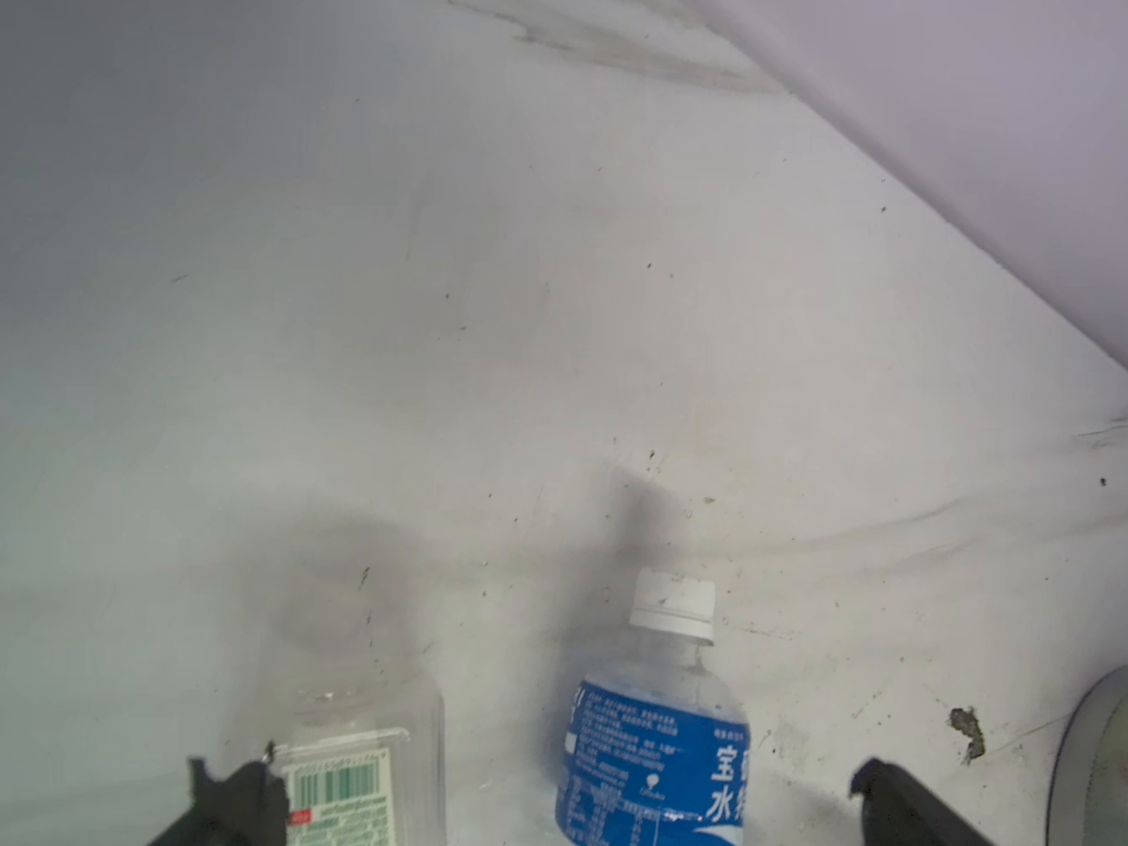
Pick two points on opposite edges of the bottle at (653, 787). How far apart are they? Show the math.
Physical span: about 6.0 cm
Opposite edges: (561, 777), (744, 798)
Apparent span = sqrt((744 - 561)^2 + (798 - 777)^2) = 184 px
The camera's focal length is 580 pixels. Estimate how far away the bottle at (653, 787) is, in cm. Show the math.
Depth = focal length * physical span / apparent span = 580 * 6.0 / 184 = 18.9 cm
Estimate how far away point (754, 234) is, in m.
0.300
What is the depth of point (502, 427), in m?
0.235
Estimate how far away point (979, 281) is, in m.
0.367
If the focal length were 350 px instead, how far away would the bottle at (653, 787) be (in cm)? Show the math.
Depth = focal length * physical span / apparent span = 350 * 6.0 / 184 = 11.4 cm
